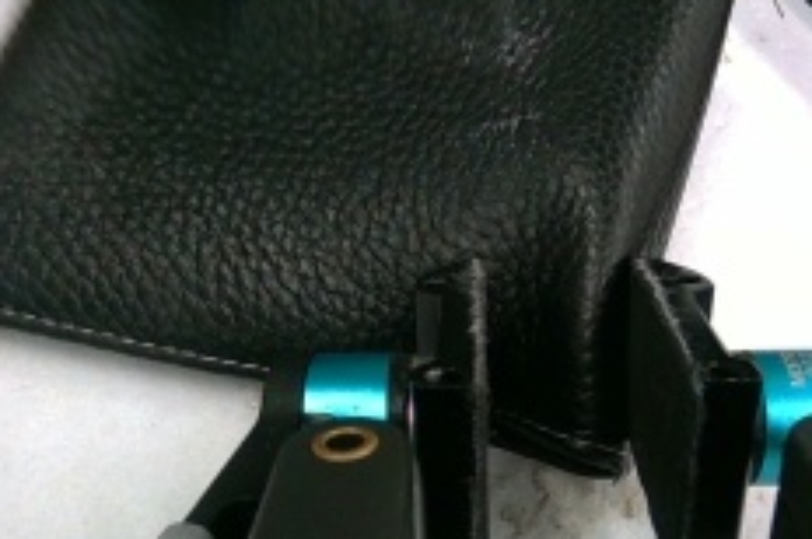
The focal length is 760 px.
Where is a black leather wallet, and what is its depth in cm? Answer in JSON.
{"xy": [278, 127], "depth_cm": 10.7}
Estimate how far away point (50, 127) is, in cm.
10.7
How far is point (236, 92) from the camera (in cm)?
10.9
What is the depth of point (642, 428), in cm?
9.0
